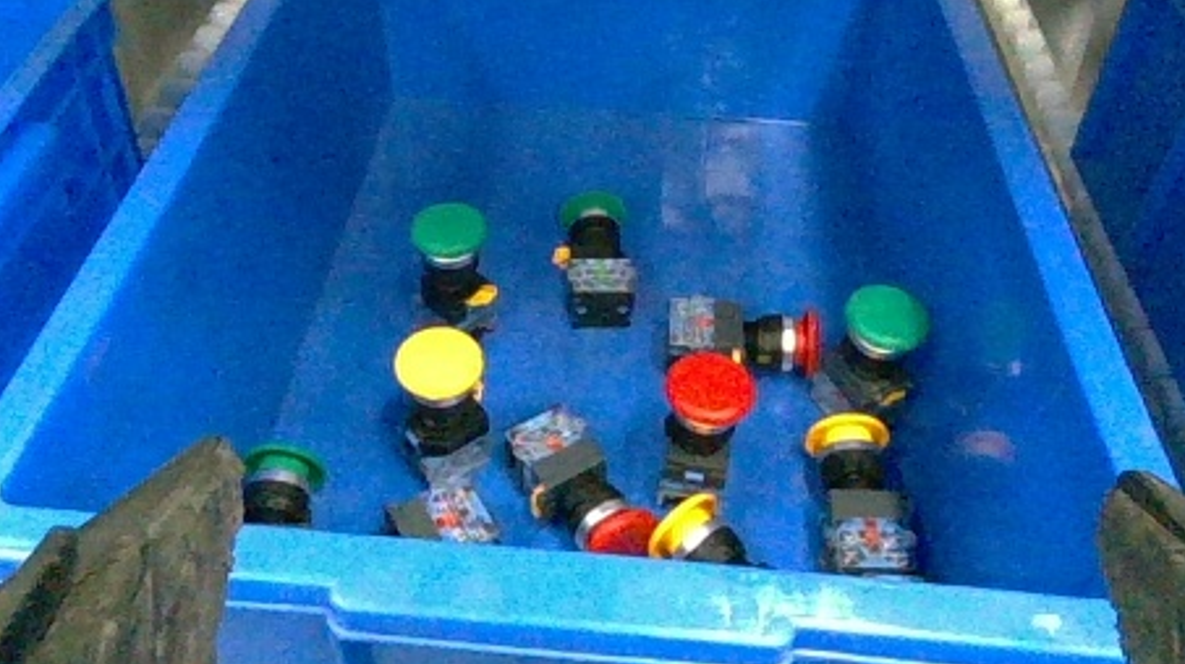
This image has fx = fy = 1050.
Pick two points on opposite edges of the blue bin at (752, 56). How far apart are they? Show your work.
True size ≈ 34.2 cm
Edge pixels: (80, 276), (1125, 373)
Size in pixels = √((1125 - 80)² + (373 - 276)²) = 1049 px
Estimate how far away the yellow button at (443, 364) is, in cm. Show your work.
True size ≈ 3.8 cm
Edge pixels: (396, 364), (482, 364)
Size in pixels = 482 - 396 = 86 px
Distance from the camera = focal length × true size / size in pixels = 1050 × 3.8 / 86 = 46.4 cm
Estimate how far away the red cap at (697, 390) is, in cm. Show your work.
True size ≈ 3.9 cm
Edge pixels: (665, 390), (754, 390)
Size in pixels = 754 - 665 = 89 px
Distance from the camera = focal length × true size / size in pixels = 1050 × 3.9 / 89 = 46.0 cm
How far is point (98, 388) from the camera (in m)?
0.340
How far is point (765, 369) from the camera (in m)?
0.554
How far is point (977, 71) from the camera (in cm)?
48.1
